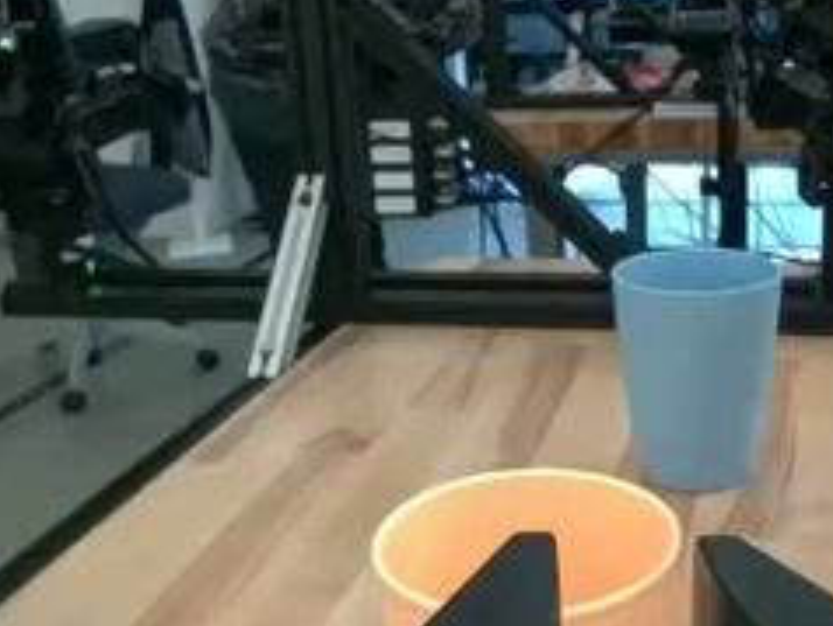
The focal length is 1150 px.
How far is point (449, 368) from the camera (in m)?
0.720
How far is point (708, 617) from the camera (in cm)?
10.3
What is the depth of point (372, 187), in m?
0.809
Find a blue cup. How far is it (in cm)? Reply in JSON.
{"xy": [694, 299], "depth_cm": 49.4}
